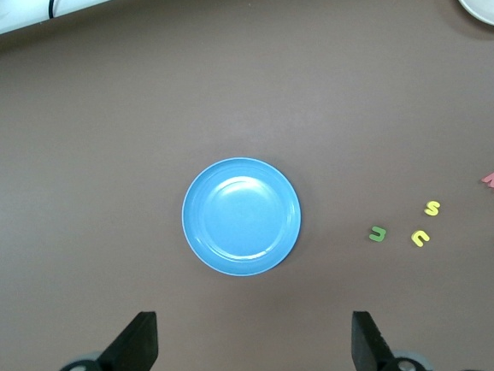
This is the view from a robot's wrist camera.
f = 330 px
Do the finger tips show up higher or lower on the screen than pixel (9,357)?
In the photo, the finger tips appear higher than pixel (9,357).
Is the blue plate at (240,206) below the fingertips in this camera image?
No.
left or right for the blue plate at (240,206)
Confirmed: left.
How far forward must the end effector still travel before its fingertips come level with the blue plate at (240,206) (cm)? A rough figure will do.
About 40 cm, forward only.
